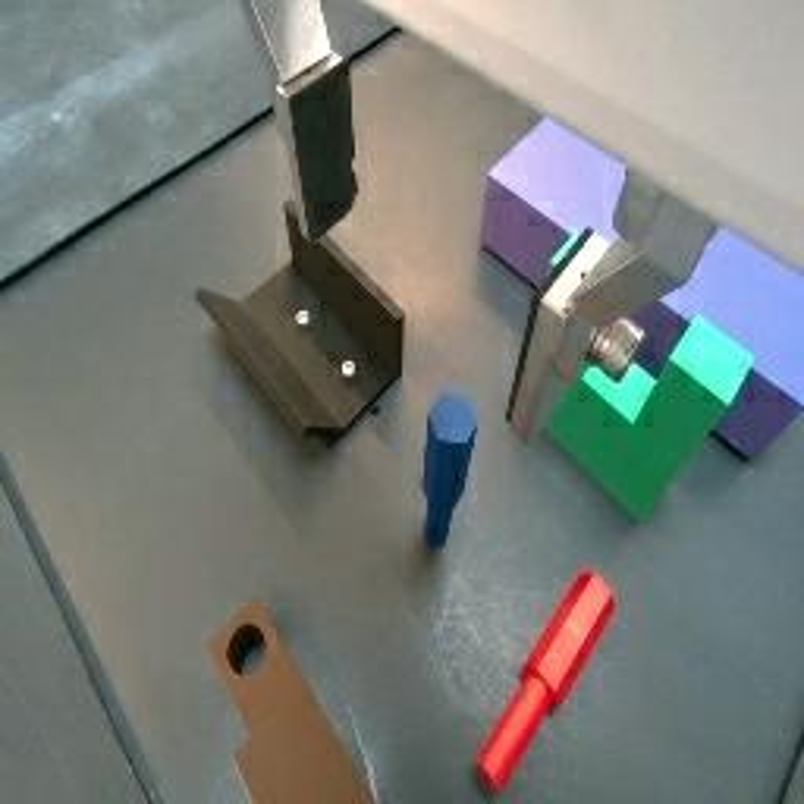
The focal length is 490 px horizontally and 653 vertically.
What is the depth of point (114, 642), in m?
0.273
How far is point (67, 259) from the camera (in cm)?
40.4
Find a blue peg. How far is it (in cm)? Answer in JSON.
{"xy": [447, 466], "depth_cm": 22.8}
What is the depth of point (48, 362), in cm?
35.6
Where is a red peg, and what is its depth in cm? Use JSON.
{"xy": [551, 679], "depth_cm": 24.6}
